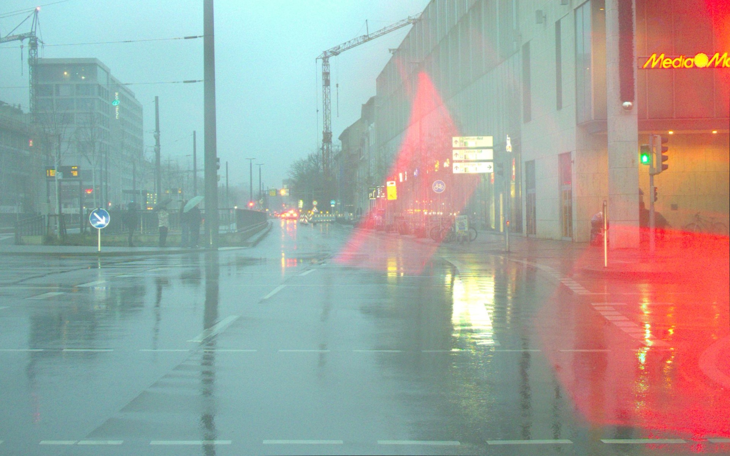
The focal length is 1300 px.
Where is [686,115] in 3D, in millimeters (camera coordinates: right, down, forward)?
(12001, -3978, 48320)

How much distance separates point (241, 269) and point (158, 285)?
43.8 ft

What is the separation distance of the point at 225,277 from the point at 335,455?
38.4m

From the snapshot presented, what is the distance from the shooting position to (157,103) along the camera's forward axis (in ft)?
130

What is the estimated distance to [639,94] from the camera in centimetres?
4471

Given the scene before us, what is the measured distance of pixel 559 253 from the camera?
56.7 metres

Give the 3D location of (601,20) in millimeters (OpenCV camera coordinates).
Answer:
(8839, -7454, 48235)

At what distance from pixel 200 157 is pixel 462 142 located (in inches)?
963

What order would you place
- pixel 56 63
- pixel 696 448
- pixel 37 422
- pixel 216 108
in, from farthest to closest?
pixel 216 108 → pixel 56 63 → pixel 37 422 → pixel 696 448

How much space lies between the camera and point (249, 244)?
49.9 m

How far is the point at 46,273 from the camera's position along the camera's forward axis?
39138 millimetres

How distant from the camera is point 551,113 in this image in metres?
57.7

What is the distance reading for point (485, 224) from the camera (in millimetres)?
56762

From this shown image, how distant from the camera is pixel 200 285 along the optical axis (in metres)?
44.4

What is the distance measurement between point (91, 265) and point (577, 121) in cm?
2221

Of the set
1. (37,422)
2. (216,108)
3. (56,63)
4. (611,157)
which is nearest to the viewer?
(37,422)

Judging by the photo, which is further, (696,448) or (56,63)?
(56,63)

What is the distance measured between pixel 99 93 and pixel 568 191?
74.2 ft

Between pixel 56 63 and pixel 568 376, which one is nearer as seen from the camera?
pixel 56 63

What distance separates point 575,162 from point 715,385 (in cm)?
4585

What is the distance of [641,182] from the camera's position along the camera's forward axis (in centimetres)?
4501

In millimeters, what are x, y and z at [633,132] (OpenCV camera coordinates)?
(9366, -3137, 45053)

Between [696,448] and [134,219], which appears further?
[134,219]
